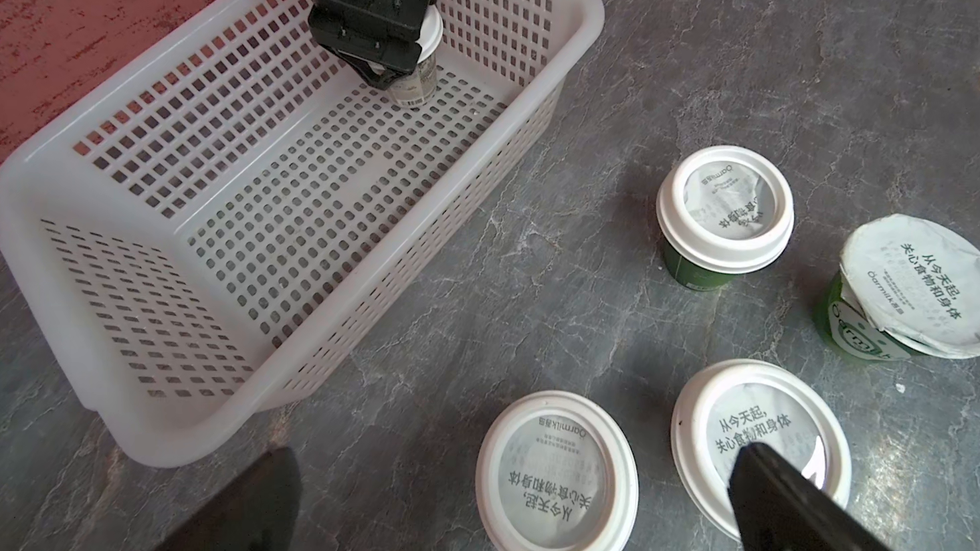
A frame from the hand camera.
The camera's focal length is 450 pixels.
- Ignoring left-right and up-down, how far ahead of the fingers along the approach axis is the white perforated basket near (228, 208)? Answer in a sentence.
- Along where the gripper points, the separation between its tips and the white perforated basket near (228, 208) is 0.278 metres.
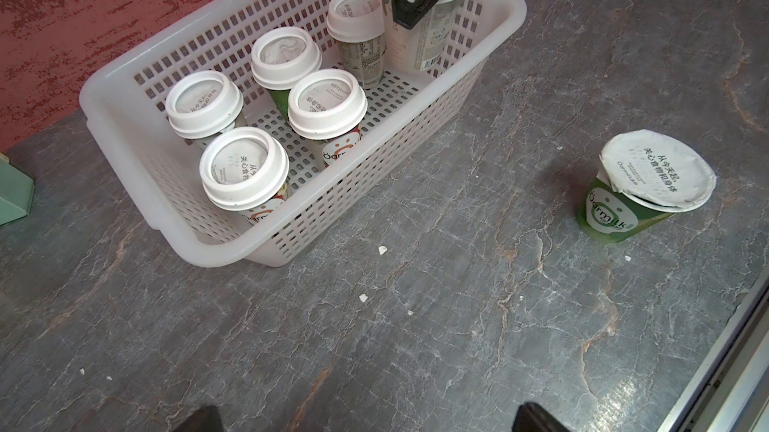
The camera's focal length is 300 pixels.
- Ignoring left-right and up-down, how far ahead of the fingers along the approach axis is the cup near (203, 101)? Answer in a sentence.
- Along where the gripper points, the separation between its tips and the cup near (203, 101) is 0.259 metres.
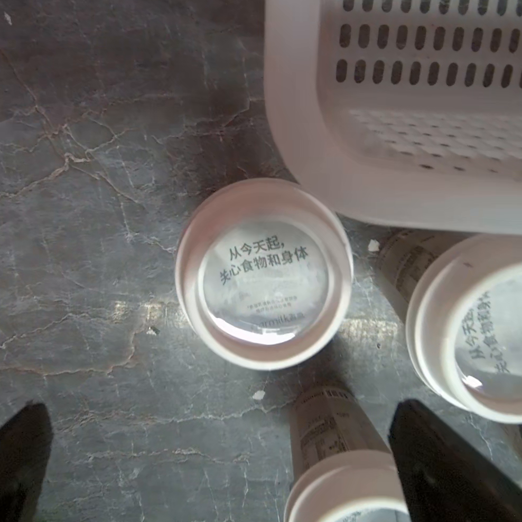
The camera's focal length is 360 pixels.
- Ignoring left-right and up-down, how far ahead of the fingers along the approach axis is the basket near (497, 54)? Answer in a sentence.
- Along where the gripper points, the separation between its tips and the basket near (497, 54) is 0.139 metres.
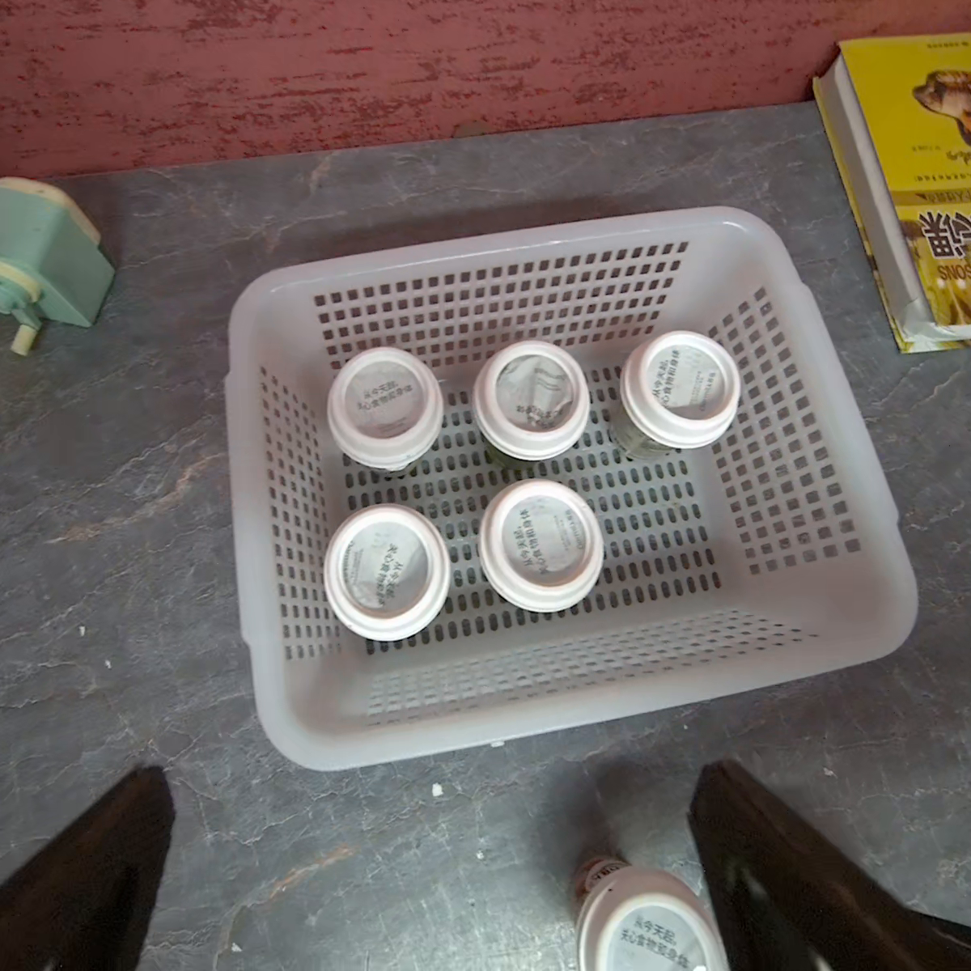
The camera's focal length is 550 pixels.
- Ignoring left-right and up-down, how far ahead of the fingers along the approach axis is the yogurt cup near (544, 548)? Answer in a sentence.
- Along where the gripper points, the separation between its tips and the yogurt cup near (544, 548) is 0.206 metres.
